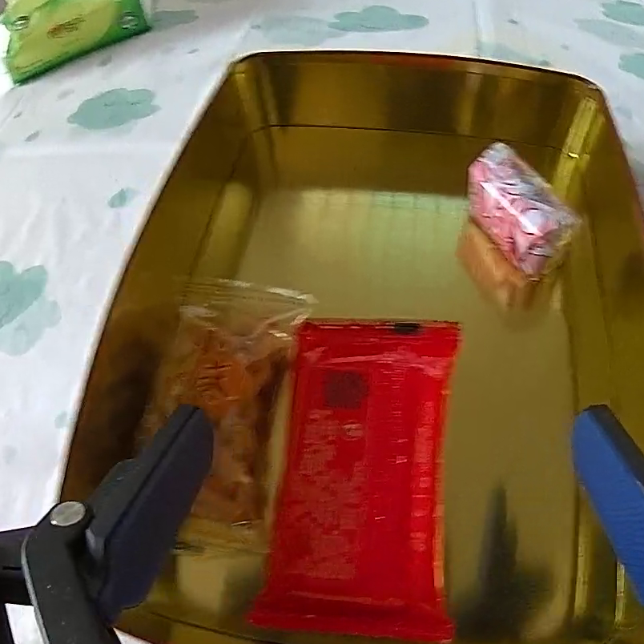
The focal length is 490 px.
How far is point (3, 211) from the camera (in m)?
0.227
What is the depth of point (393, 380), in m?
0.165
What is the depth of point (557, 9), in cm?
35.0
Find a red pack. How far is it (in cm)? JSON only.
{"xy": [357, 535], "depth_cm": 13.5}
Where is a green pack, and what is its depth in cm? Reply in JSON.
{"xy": [86, 3], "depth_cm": 28.7}
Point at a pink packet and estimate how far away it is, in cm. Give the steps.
Location: (513, 203)
Opposite edges: (489, 235), (546, 183)
Size in the image = sqrt((546 - 489)^2 + (235 - 183)^2) = 77 px
Real size: about 3.2 cm
Depth = focal length * real size / size in the image = 490 * 3.2 / 77 = 20.4 cm
